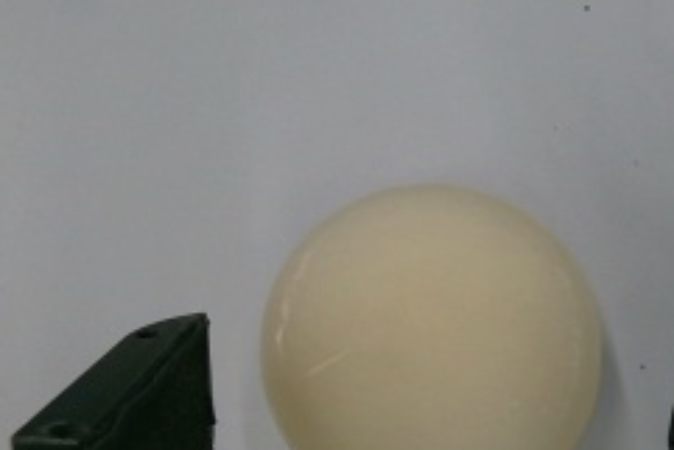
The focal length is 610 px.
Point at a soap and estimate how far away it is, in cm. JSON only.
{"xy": [432, 350], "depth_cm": 10.8}
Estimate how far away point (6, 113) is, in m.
0.166
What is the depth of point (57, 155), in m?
0.162
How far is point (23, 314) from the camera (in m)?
0.152
